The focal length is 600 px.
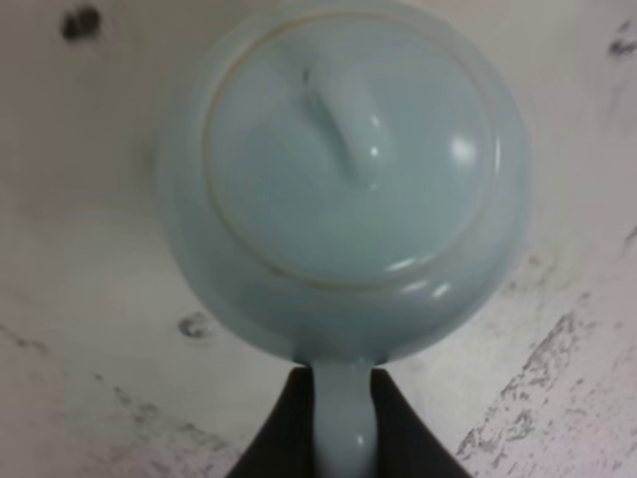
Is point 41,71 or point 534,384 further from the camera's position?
point 534,384

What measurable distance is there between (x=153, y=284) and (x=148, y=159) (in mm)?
40

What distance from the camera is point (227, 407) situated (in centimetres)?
20.7

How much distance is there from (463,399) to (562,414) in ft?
0.13

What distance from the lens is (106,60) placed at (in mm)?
181

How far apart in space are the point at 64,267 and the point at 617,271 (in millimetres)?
185

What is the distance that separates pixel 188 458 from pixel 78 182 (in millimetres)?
99

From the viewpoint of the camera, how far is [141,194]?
0.621 ft

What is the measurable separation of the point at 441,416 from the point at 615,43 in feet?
0.45

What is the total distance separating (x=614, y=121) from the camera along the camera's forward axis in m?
0.20

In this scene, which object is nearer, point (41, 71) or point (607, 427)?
point (41, 71)

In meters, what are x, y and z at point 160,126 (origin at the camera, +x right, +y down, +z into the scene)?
(-0.048, -0.034, 0.185)

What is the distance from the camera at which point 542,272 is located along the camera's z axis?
211 millimetres

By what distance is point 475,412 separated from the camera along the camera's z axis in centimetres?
21.8

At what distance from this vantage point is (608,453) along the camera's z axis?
0.746 ft

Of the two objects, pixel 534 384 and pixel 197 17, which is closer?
pixel 197 17

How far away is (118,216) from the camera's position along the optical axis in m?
0.19

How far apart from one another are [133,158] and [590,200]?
15.1 cm

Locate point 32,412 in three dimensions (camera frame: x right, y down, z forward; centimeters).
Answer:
(-9.3, 5.7, 19.9)

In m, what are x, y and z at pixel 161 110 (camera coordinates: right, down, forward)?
(-0.048, -0.039, 0.184)

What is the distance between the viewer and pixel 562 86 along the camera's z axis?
0.651 feet
